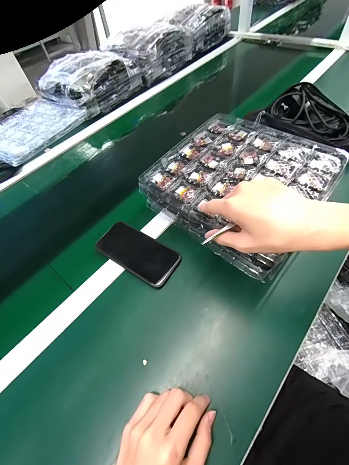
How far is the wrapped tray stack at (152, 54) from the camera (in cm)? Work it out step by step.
Edge pixels: (101, 48), (192, 57)
Physical size across the view ~ 36.9 cm
Apparent size = sqrt((192 - 101)**2 + (57 - 48)**2) = 91 px
Focal length ~ 230 px
Depth = focal length * physical size / apparent size = 230 * 36.9 / 91 = 93.3 cm
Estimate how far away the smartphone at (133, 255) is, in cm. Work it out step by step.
Edge pixels: (107, 232), (172, 273)
Physical size across the view ~ 14.8 cm
Apparent size = sqrt((172 - 107)**2 + (273 - 232)**2) = 77 px
Depth = focal length * physical size / apparent size = 230 * 14.8 / 77 = 44.2 cm
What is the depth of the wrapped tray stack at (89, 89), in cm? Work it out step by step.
Edge pixels: (37, 84), (143, 84)
Physical size across the view ~ 38.4 cm
Apparent size = 143 - 37 = 106 px
Depth = focal length * physical size / apparent size = 230 * 38.4 / 106 = 83.3 cm
